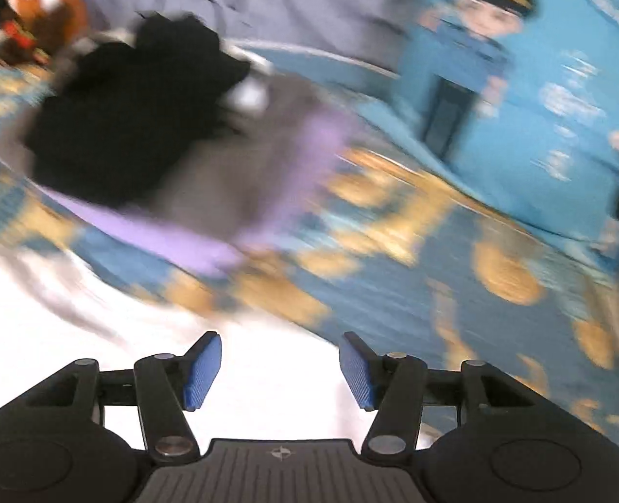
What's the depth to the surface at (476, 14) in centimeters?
Roughly 29.5 cm.
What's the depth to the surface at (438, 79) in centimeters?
Roughly 33.5 cm.
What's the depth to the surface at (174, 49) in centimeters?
Roughly 26.8 cm.
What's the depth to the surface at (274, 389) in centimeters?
Roughly 21.4 cm.
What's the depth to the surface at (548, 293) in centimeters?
Roughly 31.7 cm.
